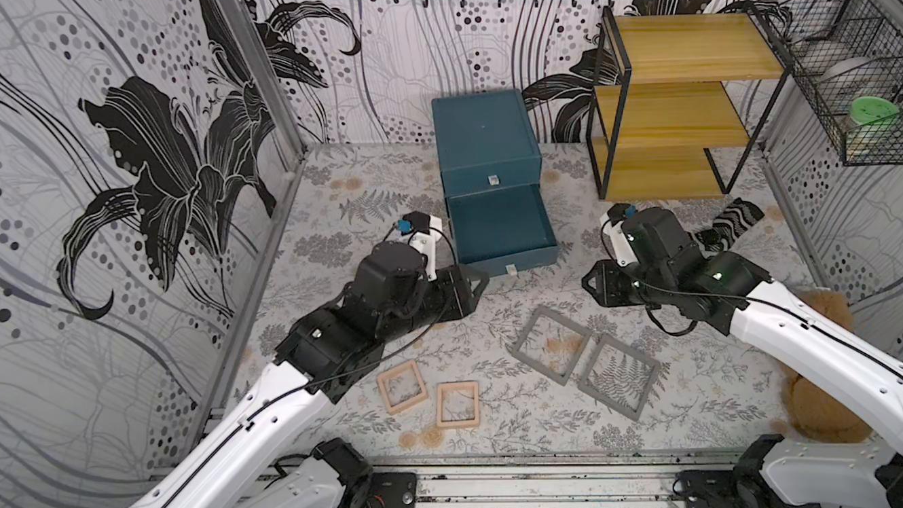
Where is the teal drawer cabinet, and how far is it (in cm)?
(470, 129), 96.6 cm
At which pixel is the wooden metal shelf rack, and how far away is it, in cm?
(661, 99), 107.5 cm
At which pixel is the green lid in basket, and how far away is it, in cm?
(863, 110), 80.5 cm
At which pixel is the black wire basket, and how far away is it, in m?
(875, 83), 0.911 m
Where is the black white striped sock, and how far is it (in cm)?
(738, 214), 107.1 cm
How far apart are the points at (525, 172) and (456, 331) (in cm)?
32.6
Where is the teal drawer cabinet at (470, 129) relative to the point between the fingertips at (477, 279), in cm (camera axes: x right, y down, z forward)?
-2.8, -24.9, 24.1
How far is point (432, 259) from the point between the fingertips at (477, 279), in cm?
10.8
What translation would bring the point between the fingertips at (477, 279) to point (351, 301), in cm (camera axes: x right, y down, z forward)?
-12.4, -0.9, -18.9
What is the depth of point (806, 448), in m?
0.610
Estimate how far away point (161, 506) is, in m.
0.406
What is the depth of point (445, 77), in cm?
112.6
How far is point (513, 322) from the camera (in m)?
0.939
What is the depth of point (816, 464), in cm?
56.7
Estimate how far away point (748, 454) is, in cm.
68.4
